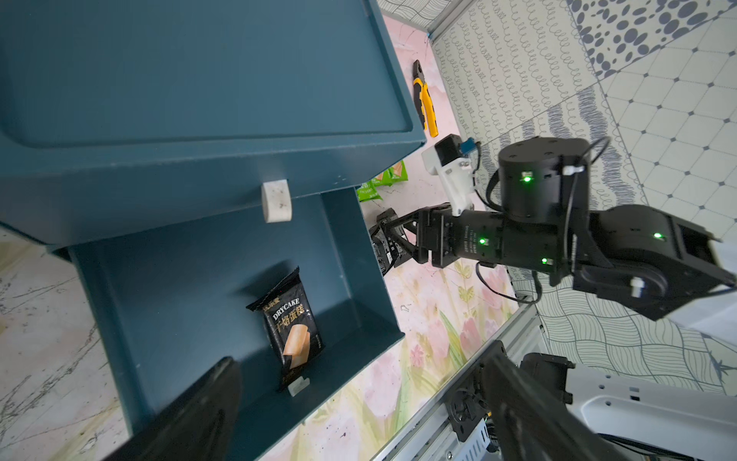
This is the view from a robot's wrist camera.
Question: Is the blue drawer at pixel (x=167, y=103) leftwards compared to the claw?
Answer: yes

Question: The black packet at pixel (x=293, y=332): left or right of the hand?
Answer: left

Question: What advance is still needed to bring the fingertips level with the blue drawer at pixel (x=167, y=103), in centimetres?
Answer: 3.6 centimetres

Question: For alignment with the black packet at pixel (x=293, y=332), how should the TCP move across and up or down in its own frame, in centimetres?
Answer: 6.1 centimetres left; 9.1 centimetres down

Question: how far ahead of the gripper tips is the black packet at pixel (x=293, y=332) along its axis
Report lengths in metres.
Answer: 0.099 metres

